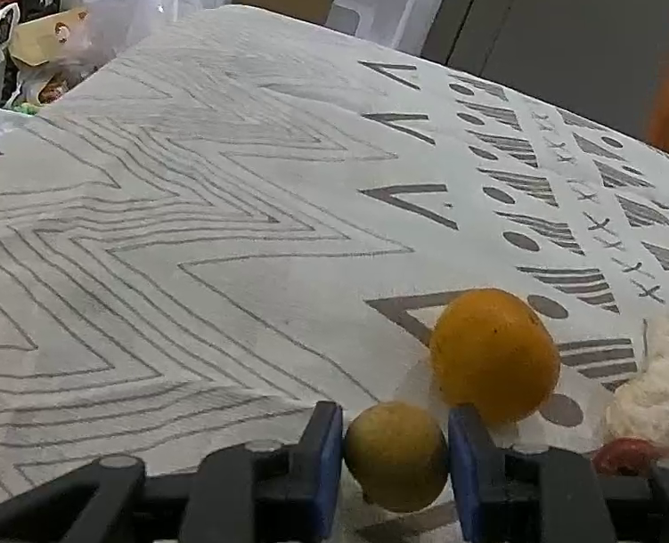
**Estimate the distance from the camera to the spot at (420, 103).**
40cm

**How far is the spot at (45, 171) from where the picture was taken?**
23cm

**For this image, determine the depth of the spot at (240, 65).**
37cm

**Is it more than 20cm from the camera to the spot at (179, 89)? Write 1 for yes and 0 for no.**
1

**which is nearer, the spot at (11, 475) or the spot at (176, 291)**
the spot at (11, 475)

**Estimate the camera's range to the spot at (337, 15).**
158cm

